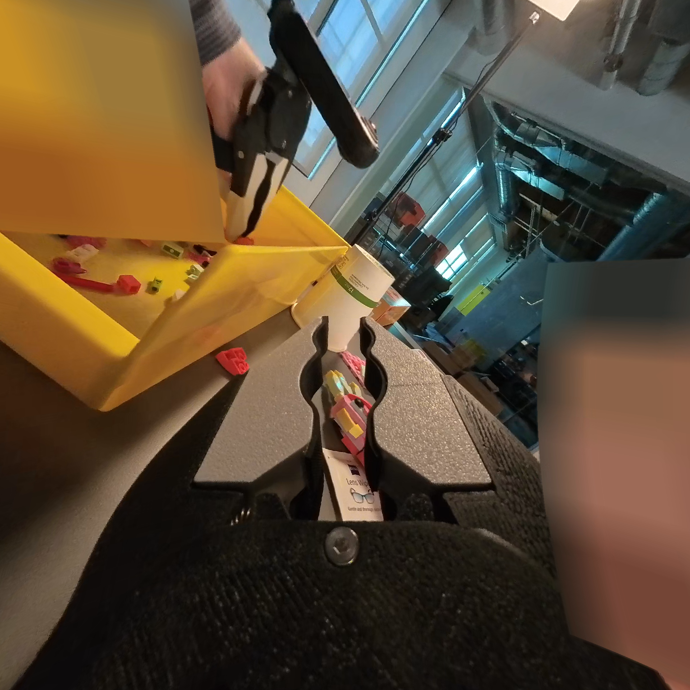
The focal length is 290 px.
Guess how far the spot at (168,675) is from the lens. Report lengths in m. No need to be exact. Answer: About 0.04 m.
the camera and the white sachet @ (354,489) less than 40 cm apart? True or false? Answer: True
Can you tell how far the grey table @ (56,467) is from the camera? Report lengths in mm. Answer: 108 mm from the camera.
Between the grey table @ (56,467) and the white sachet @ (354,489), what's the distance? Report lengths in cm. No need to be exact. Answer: It comes to 16 cm.
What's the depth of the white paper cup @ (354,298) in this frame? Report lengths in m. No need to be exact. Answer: Roughly 0.33 m.
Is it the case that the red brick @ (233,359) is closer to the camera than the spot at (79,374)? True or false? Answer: False
